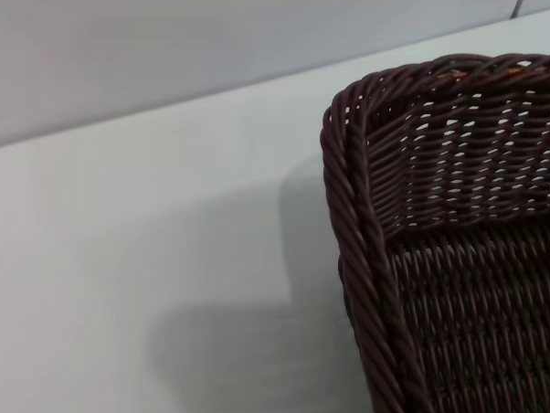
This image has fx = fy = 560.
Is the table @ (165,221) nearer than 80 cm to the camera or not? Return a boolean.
true
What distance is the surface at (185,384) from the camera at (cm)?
around 32.5 cm
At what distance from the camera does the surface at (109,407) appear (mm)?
around 319 mm
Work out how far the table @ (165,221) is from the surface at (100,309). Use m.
around 0.072 m
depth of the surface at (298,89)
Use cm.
around 43.8 cm
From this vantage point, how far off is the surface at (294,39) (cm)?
around 40.9 cm
